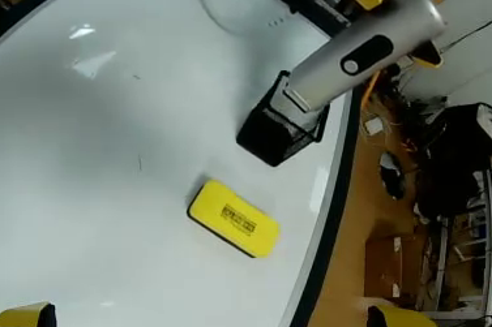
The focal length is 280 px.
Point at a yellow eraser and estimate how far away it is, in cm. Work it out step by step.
Position in the image: (218, 207)
Edge pixels: (197, 194), (273, 245)
Span in the image = √((273 − 197)² + (245 − 194)²) = 92 px
Physical span ≈ 11.1 cm
Depth = focal length × physical span ÷ span in the image = 280 × 11.1 ÷ 92 = 33.8 cm
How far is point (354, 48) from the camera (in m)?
0.189
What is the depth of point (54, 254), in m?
0.259
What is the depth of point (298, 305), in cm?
34.9
